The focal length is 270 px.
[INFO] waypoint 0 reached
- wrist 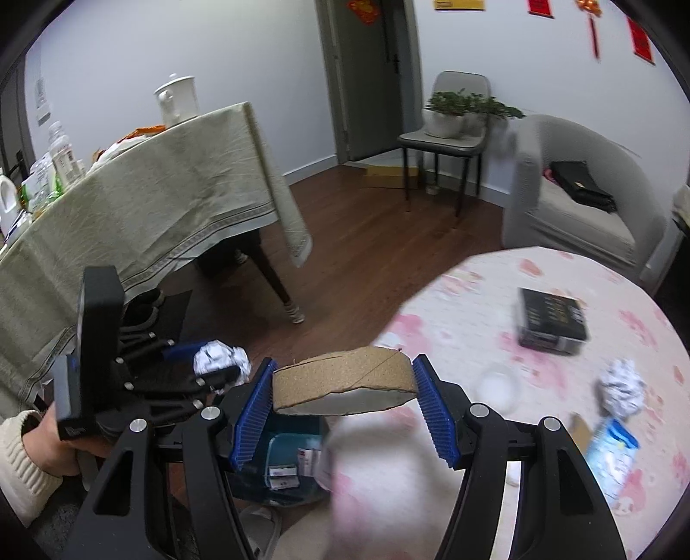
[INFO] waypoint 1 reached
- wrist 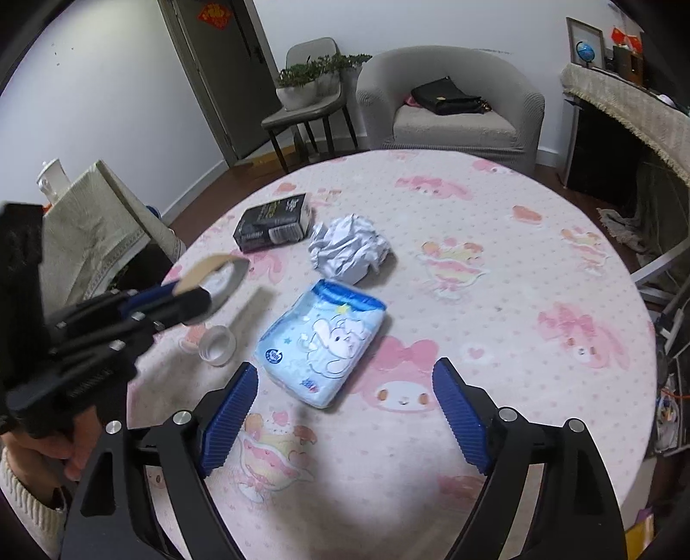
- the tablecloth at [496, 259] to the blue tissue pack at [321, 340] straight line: 14.2 centimetres
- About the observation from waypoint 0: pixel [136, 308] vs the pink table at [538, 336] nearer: the pink table at [538, 336]
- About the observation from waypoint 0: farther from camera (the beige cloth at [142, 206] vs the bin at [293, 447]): the bin
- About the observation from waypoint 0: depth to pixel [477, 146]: 101.0 centimetres
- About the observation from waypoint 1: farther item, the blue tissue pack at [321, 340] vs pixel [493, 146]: pixel [493, 146]
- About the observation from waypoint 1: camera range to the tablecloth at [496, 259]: 17.7 centimetres
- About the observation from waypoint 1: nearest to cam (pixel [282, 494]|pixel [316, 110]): pixel [282, 494]
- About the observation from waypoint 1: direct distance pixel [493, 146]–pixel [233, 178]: 184.4 centimetres
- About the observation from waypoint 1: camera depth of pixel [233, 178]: 185.2 centimetres
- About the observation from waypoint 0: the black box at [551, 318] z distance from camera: 17.6 centimetres
